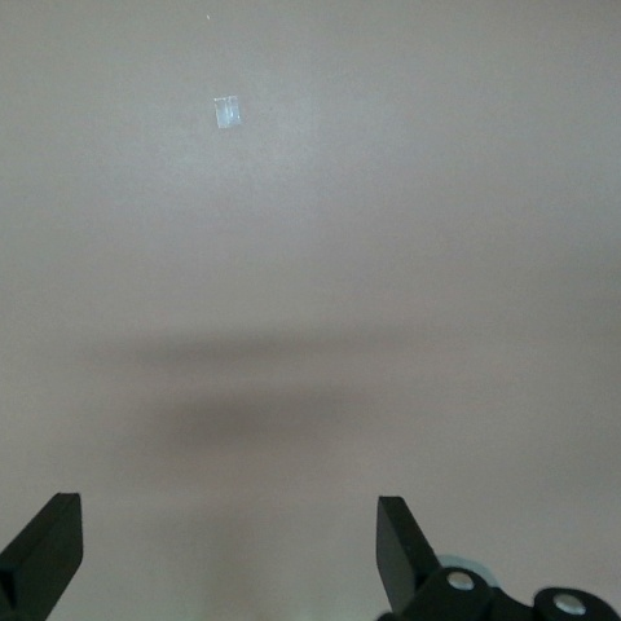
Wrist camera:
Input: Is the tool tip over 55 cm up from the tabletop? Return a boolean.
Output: false
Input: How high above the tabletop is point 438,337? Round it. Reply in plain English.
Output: Its height is 0 cm.
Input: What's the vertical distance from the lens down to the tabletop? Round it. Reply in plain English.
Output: It's 55 cm up.
